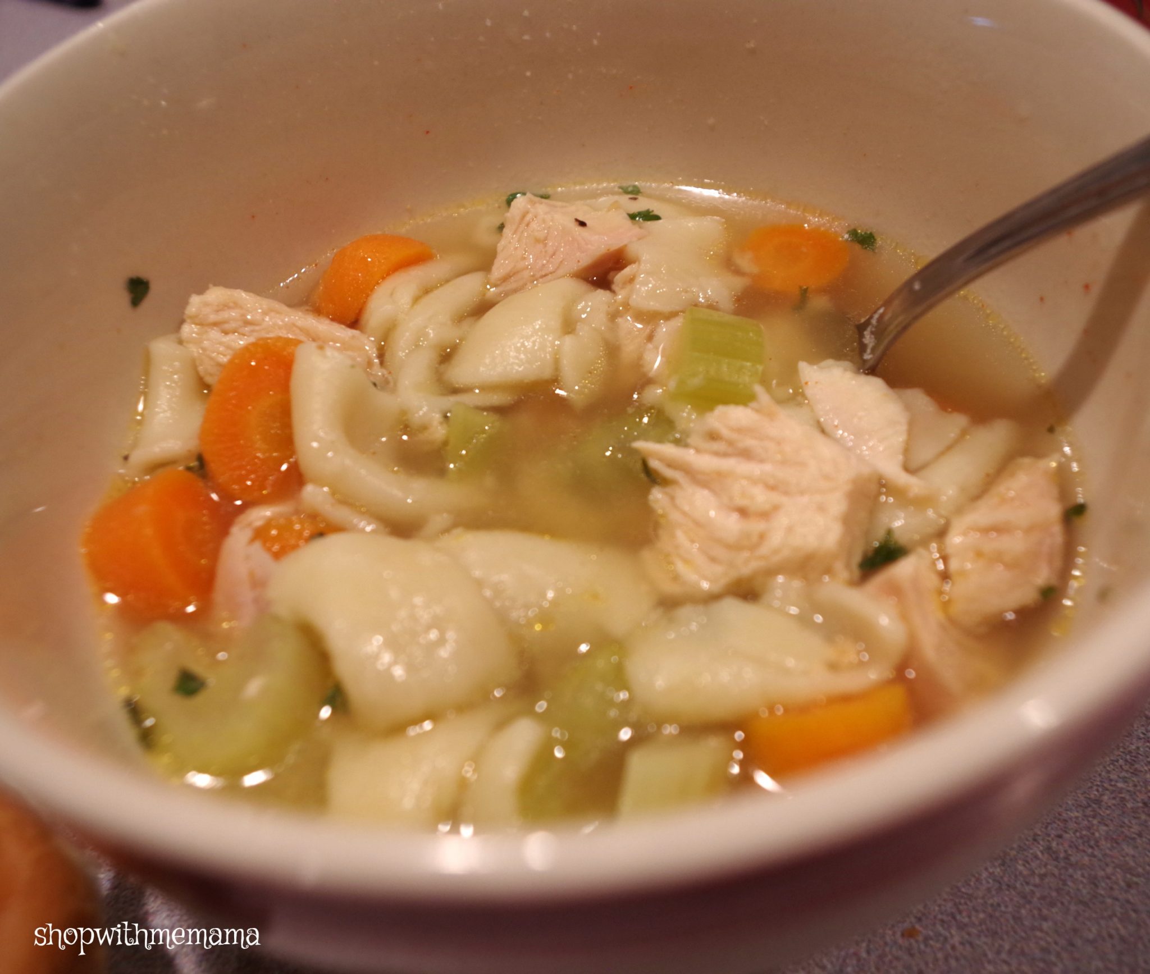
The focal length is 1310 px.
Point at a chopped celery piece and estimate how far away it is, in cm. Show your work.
Position in the image: (228, 694)
Endpoints: (133, 700), (329, 689)
Apparent size = sqrt((329 - 133)^2 + (700 - 689)^2) = 196 px
Actual size: about 2.0 cm
Depth = focal length * actual size / apparent size = 1310 * 2.0 / 196 = 13.4 cm
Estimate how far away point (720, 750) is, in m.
0.129
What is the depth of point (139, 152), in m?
0.167
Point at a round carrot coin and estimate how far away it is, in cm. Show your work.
Position in the image: (253, 424)
Endpoints: (247, 503), (260, 338)
Apparent size = sqrt((260 - 247)^2 + (503 - 338)^2) = 166 px
Actual size: about 2.0 cm
Depth = focal length * actual size / apparent size = 1310 * 2.0 / 166 = 15.8 cm
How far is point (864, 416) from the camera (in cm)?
15.5
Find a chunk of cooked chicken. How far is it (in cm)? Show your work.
Position in the image: (757, 502)
Endpoints: (651, 502), (874, 499)
Apparent size = sqrt((874 - 651)^2 + (502 - 499)^2) = 223 px
Actual size: about 2.5 cm
Depth = focal length * actual size / apparent size = 1310 * 2.5 / 223 = 14.7 cm
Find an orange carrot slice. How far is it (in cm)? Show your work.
Position in the image: (827, 730)
Endpoints: (747, 753), (909, 706)
Apparent size = sqrt((909 - 747)^2 + (753 - 706)^2) = 169 px
Actual size: about 1.6 cm
Depth = focal length * actual size / apparent size = 1310 * 1.6 / 169 = 12.4 cm
